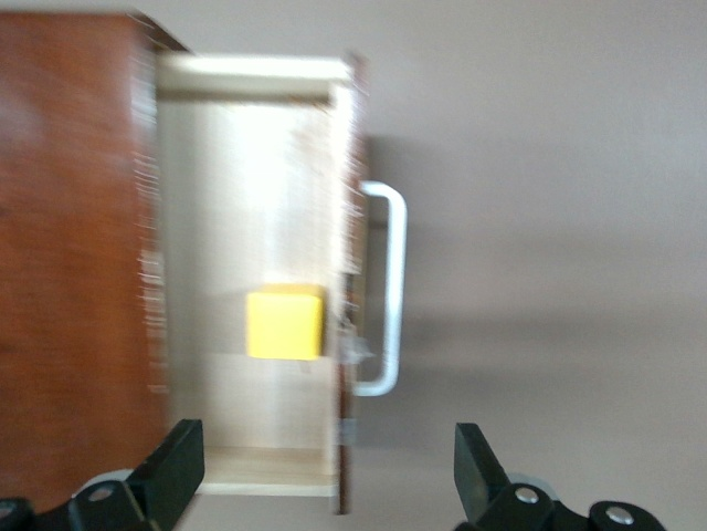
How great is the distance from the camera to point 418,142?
45.8 cm

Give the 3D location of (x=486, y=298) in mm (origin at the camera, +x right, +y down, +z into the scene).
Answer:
(146, 31, 482)

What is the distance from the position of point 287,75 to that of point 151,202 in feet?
0.40

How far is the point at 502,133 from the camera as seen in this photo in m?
0.45

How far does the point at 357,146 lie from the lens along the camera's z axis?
0.28 metres

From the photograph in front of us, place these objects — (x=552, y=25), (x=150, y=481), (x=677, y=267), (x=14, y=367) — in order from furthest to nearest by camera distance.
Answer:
(x=677, y=267) > (x=552, y=25) > (x=14, y=367) > (x=150, y=481)

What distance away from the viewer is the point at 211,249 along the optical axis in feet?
1.15

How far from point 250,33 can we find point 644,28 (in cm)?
40.6

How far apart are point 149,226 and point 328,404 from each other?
0.694 feet

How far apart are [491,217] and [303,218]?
0.733 feet

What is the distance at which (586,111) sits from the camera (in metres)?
0.45

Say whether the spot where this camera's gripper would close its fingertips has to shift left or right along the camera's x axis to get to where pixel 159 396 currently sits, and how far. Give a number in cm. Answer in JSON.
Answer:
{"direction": "left", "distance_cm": 12.2}

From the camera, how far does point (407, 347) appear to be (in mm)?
493

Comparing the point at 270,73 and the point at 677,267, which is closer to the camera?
the point at 270,73

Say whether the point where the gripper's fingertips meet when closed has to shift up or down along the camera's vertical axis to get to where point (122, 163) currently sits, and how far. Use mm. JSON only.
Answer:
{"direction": "up", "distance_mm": 128}

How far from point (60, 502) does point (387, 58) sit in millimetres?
476

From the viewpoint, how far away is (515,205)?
1.527ft

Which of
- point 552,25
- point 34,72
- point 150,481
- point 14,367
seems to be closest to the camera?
point 150,481

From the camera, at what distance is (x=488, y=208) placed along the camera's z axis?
18.37 inches

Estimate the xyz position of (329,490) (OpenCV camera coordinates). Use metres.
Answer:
(-0.022, 0.174, 0.337)

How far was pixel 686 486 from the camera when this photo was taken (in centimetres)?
51.0

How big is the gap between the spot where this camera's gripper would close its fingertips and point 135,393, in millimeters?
184

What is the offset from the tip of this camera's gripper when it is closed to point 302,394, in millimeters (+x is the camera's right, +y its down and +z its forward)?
(-38, 47, 213)

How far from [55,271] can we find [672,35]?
59.2cm

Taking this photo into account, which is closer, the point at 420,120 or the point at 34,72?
the point at 34,72

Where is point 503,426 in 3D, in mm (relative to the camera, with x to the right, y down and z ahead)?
(173, 185, 505)

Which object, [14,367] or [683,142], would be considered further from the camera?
[683,142]
